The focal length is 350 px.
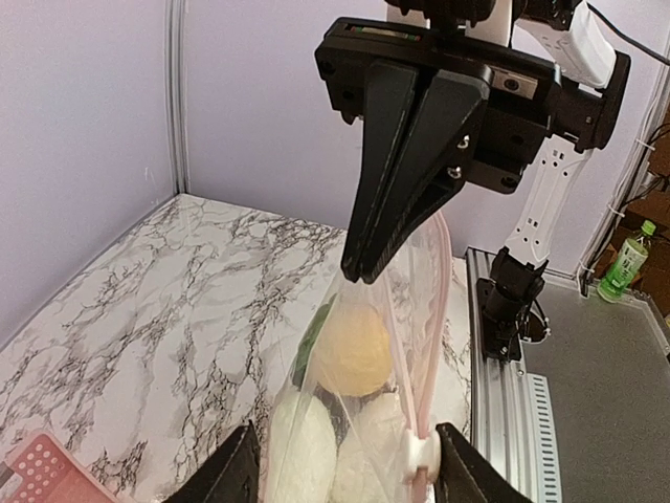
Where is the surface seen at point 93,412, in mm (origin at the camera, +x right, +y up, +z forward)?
(-319, -197, 348)

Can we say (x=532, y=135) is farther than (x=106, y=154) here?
No

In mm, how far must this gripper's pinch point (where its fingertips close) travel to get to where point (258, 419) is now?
349

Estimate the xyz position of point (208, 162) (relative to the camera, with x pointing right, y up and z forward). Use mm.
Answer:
(-322, 231, 796)

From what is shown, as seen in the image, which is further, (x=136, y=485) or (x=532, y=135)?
(x=136, y=485)

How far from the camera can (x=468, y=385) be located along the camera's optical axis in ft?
1.54

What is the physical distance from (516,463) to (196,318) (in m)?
0.50

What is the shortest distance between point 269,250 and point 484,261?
0.46 metres

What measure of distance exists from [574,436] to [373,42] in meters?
0.55

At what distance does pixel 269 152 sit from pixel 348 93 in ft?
2.08

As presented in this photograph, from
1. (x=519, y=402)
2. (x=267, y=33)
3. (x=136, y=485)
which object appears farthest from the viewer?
(x=267, y=33)

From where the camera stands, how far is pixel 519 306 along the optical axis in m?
0.52

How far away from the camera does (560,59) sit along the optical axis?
25.6 centimetres

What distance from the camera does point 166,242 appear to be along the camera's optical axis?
0.65 meters

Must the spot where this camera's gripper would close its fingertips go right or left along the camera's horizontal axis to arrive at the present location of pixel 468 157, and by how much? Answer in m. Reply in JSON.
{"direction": "right", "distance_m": 0.051}

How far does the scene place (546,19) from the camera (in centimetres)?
17.0

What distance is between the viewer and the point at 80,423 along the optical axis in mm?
330

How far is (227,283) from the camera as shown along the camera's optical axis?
58.2 cm

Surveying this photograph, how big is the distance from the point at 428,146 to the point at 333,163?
25.22 inches

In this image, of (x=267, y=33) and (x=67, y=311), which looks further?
(x=267, y=33)

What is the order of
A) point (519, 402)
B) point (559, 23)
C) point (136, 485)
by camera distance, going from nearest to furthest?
point (559, 23) → point (136, 485) → point (519, 402)

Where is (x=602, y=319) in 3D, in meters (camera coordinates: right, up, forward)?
(0.567, -0.131, 0.618)

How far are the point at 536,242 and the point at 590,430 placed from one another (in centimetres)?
30.7

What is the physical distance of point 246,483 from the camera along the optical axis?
3.15 inches

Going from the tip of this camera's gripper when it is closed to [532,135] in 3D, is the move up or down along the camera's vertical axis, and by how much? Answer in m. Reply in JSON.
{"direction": "up", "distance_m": 0.105}

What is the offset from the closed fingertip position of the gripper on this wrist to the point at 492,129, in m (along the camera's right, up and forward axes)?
(0.065, 0.109, 0.045)

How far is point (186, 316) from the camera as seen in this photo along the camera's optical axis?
0.51 meters
